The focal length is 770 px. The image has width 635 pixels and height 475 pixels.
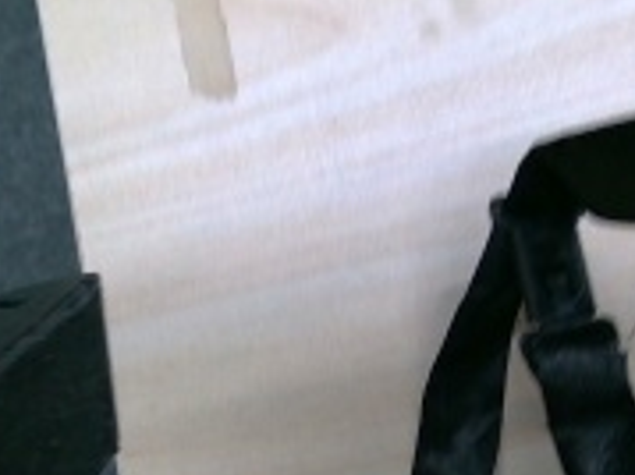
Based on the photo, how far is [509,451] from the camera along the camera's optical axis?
0.439 ft

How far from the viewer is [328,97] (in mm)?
156

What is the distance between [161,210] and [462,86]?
64 mm

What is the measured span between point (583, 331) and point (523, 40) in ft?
0.208

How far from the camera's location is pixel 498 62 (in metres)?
0.152

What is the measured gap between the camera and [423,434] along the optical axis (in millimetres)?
136

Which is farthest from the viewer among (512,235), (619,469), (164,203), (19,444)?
(164,203)

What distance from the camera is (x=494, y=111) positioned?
15.0 centimetres

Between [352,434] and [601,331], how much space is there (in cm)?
4.9

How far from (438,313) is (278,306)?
0.030 meters

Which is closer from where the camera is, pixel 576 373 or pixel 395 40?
pixel 576 373

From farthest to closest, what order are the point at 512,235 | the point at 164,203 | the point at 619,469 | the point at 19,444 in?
the point at 164,203, the point at 512,235, the point at 619,469, the point at 19,444

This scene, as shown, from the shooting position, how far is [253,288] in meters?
0.149

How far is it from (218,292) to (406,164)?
0.044 meters

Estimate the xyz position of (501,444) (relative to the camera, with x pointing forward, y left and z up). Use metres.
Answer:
(0.134, -0.034, -0.038)

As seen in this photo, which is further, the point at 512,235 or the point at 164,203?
the point at 164,203

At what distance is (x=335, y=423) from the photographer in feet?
0.461

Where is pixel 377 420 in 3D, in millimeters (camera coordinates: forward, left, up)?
(139, -11, -34)

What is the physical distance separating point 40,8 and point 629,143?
4.82 inches

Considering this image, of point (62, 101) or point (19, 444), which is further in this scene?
point (62, 101)

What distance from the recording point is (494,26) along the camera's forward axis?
0.154 meters

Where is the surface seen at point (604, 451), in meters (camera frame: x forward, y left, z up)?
(0.111, -0.044, -0.033)

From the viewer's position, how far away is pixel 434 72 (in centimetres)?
15.4
